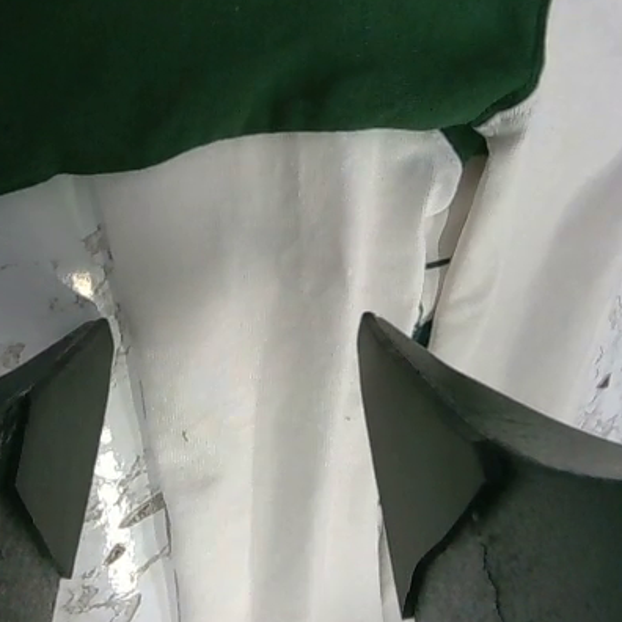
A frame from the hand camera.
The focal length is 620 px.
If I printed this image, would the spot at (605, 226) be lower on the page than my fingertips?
no
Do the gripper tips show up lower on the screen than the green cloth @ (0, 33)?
yes
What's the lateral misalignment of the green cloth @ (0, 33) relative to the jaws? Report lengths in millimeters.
left 41 mm
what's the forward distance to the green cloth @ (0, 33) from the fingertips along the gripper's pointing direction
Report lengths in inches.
0.8 in
